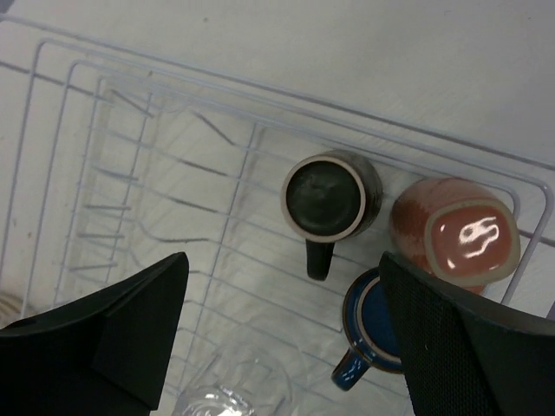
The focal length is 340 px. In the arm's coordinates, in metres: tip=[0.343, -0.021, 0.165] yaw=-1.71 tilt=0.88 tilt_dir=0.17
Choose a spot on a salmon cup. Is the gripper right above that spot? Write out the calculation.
Salmon cup: at (456, 232)
Going straight down, the gripper lands at: (311, 240)
Error right in the picture ~ 0.075 m
Error up in the picture ~ 0.008 m
Picture right, in the arm's axes = (cos(yaw), sin(yaw)) = (cos(-1.71), sin(-1.71)) = (-0.139, -0.990)
Picture up, in the arm's axes = (-sin(yaw), cos(yaw)) = (0.990, -0.139)
Move = error right * picture right + error up * picture up = 0.075 * (-0.139, -0.990) + 0.008 * (0.990, -0.139) = (-0.003, -0.075) m
Goal = tip + move = (0.343, -0.021) + (-0.003, -0.075) = (0.340, -0.096) m
Distance to move = sqrt((-0.003)**2 + (-0.075)**2) = 0.075 m
Lined up (within 0.02 m)? 0.075 >= 0.02, so no
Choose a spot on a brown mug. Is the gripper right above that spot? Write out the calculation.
Brown mug: at (329, 198)
Going straight down, the gripper lands at: (311, 240)
Error right in the picture ~ 0.010 m
Error up in the picture ~ 0.025 m
Picture right, in the arm's axes = (cos(yaw), sin(yaw)) = (cos(-1.71), sin(-1.71)) = (-0.139, -0.990)
Picture up, in the arm's axes = (-sin(yaw), cos(yaw)) = (0.990, -0.139)
Move = error right * picture right + error up * picture up = 0.010 * (-0.139, -0.990) + 0.025 * (0.990, -0.139) = (0.023, -0.013) m
Goal = tip + move = (0.343, -0.021) + (0.023, -0.013) = (0.366, -0.034) m
Distance to move = sqrt(0.023**2 + (-0.013)**2) = 0.026 m
Lined up (within 0.02 m)? 0.026 >= 0.02, so no
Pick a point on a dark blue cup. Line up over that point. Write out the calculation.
Dark blue cup: at (374, 334)
Going straight down, the gripper lands at: (311, 240)
Error right in the picture ~ 0.035 m
Error up in the picture ~ -0.051 m
Picture right, in the arm's axes = (cos(yaw), sin(yaw)) = (cos(-1.71), sin(-1.71)) = (-0.139, -0.990)
Picture up, in the arm's axes = (-sin(yaw), cos(yaw)) = (0.990, -0.139)
Move = error right * picture right + error up * picture up = 0.035 * (-0.139, -0.990) + (-0.051) * (0.990, -0.139) = (-0.055, -0.028) m
Goal = tip + move = (0.343, -0.021) + (-0.055, -0.028) = (0.288, -0.049) m
Distance to move = sqrt((-0.055)**2 + (-0.028)**2) = 0.062 m
Lined up before the move (within 0.02 m)? 0.062 >= 0.02, so no
